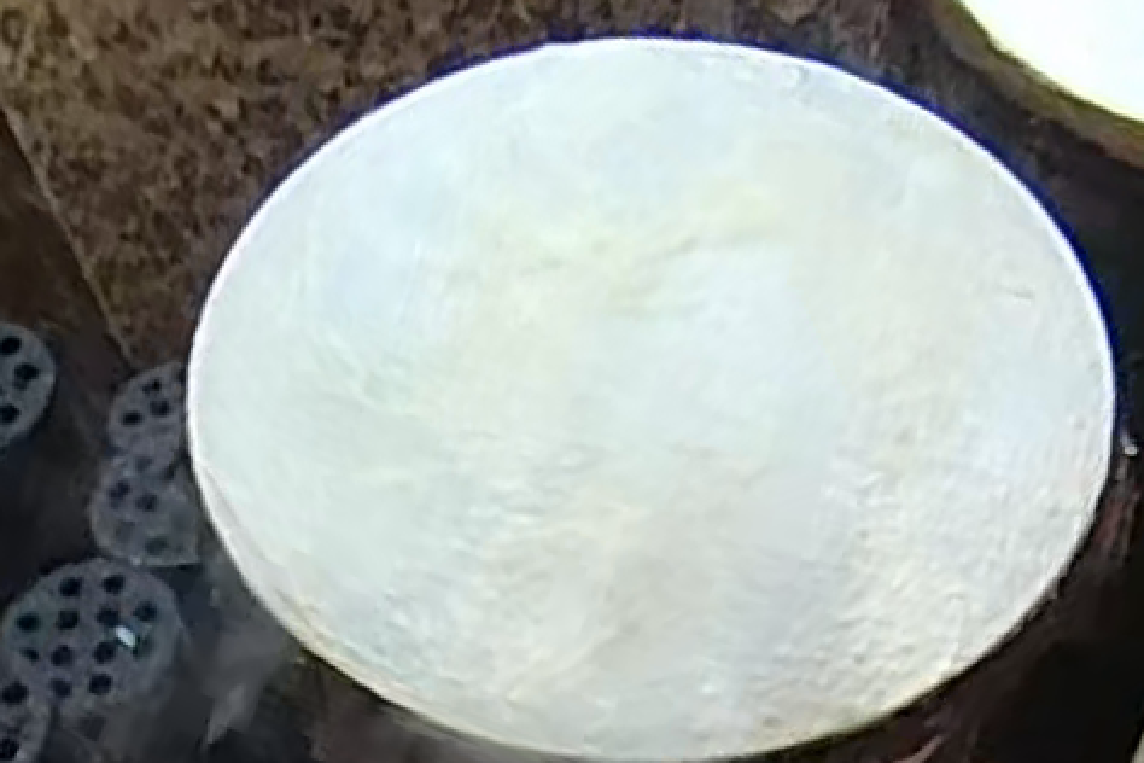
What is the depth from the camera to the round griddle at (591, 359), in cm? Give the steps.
Edges: (186, 399), (1113, 399)
Physical size parallel to the image plane ≈ 39.2 cm
Size in pixels = 1113 − 186 = 927 px
Focal length ≈ 1560 px
Depth = focal length × physical size / size in pixels = 1560 × 39.2 / 927 = 66.0 cm
